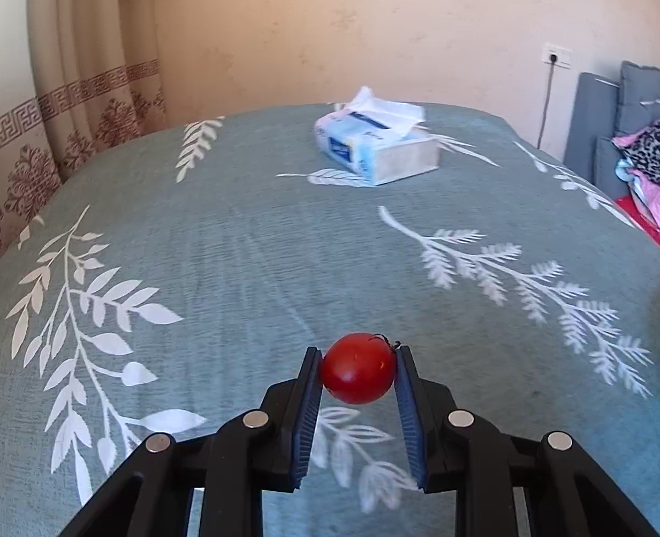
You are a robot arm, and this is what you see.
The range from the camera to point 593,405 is 139 millimeters.
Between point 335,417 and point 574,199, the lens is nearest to point 335,417.
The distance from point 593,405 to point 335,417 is 157 millimeters.
